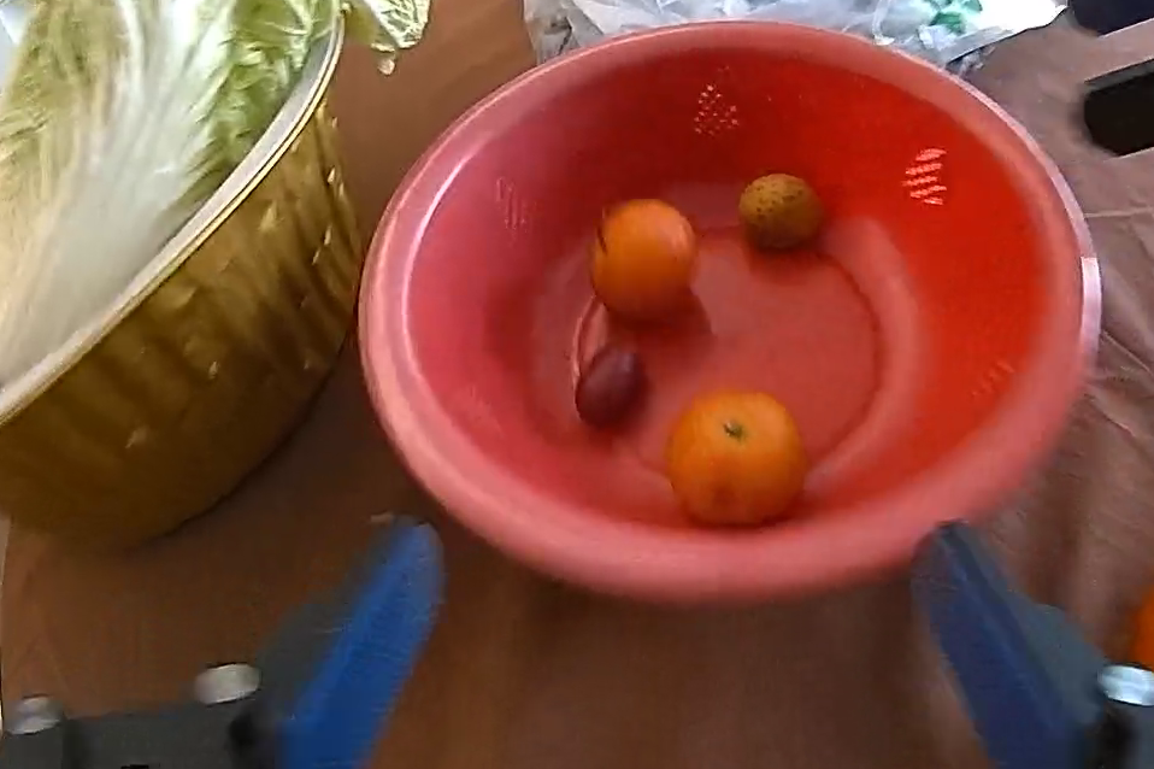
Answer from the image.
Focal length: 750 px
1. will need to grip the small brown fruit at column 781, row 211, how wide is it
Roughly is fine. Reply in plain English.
The small brown fruit at column 781, row 211 measures 29mm across.
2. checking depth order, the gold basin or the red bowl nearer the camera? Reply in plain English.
Of the gold basin and the red bowl, the lower depth value goes to the gold basin.
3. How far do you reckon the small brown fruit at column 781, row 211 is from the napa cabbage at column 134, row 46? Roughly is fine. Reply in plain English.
A string stretched from the small brown fruit at column 781, row 211 to the napa cabbage would measure 211mm.
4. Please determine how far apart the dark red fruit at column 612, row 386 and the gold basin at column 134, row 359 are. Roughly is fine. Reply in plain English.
The dark red fruit at column 612, row 386 and the gold basin sit about 136mm from each other.
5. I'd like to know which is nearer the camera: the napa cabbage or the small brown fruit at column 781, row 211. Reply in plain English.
Comparing the napa cabbage with the small brown fruit at column 781, row 211, the nearer to the camera is the napa cabbage.
